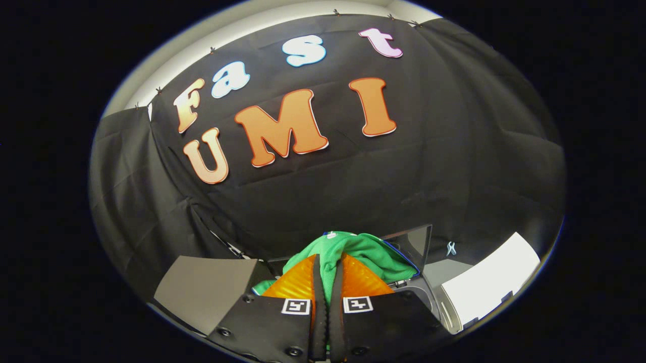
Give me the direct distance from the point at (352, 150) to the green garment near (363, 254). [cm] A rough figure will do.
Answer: Around 62 centimetres
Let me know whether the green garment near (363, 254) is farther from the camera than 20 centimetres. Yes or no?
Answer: No
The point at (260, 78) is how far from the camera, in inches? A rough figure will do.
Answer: Around 22 inches
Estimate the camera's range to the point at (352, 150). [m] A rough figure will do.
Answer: Around 0.71 metres
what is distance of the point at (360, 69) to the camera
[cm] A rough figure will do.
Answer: Around 55 centimetres
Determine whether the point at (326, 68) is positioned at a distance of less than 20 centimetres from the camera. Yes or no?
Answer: No
